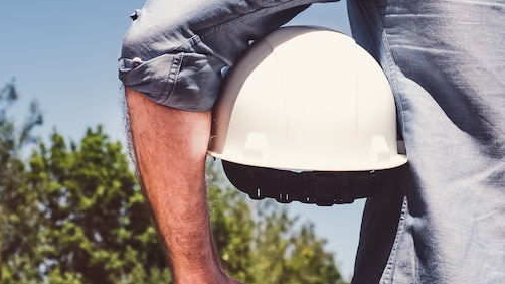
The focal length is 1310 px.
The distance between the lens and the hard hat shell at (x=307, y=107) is 149 centimeters.
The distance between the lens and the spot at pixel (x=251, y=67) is 152 centimeters.
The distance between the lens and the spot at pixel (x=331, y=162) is 151 centimeters.
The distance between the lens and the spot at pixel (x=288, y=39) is 152 centimeters.
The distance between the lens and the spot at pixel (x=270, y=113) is 151 centimeters.
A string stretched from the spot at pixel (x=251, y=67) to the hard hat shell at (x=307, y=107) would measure 8 centimeters.
